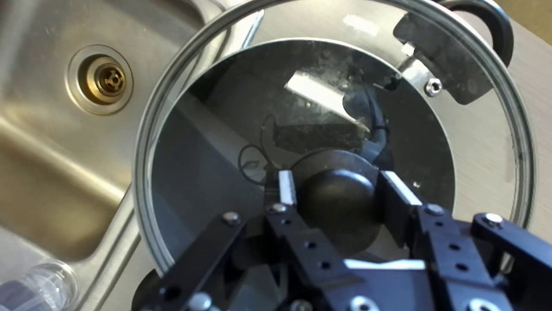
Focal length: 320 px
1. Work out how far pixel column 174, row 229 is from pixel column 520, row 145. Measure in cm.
23.3 centimetres
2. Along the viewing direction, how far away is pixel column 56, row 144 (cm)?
56.7 centimetres
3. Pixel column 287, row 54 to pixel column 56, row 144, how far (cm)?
54.3 centimetres
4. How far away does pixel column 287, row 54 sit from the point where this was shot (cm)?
20.3 centimetres
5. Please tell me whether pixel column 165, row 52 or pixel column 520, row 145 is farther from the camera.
Pixel column 165, row 52
